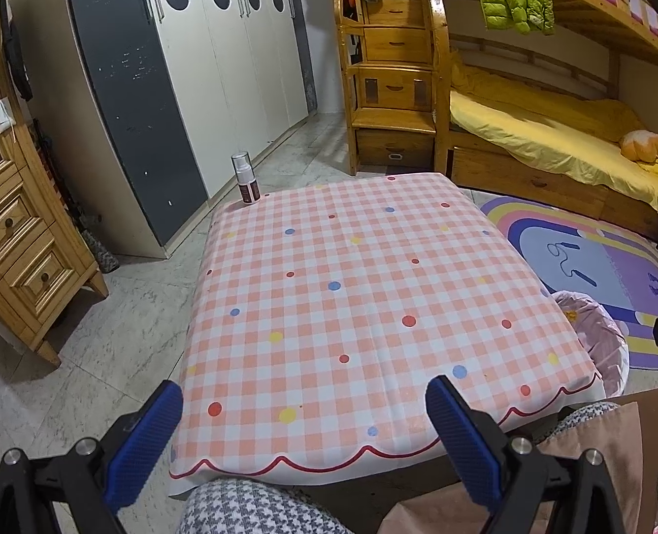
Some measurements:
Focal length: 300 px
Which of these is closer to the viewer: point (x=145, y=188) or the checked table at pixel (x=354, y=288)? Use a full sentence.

Of point (x=145, y=188) and the checked table at pixel (x=354, y=288), the lower depth value goes to the checked table at pixel (x=354, y=288).

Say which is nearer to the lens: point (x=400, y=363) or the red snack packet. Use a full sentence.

I can't see the red snack packet here.

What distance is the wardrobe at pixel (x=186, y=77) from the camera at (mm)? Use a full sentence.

Relative to the camera, the wardrobe at pixel (x=186, y=77) sits at a depth of 1056 mm.

